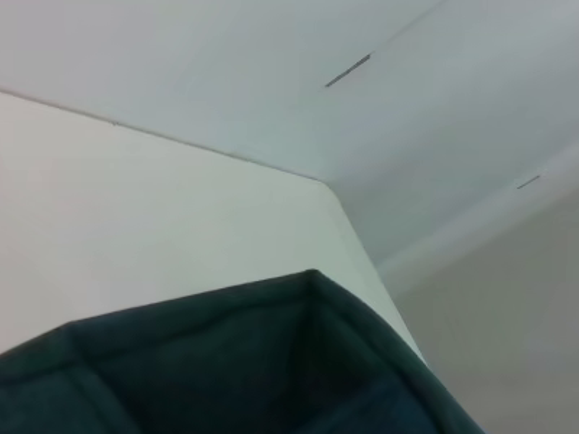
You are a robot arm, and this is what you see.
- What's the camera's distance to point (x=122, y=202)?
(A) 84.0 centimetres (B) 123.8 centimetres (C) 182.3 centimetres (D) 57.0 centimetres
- D
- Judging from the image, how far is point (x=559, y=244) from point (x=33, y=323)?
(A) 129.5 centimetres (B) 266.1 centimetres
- A
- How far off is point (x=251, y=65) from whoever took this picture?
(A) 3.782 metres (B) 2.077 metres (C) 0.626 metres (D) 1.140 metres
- C
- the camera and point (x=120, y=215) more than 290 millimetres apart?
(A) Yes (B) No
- A
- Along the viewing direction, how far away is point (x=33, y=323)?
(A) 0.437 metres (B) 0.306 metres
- A
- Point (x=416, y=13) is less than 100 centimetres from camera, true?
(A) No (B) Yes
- B
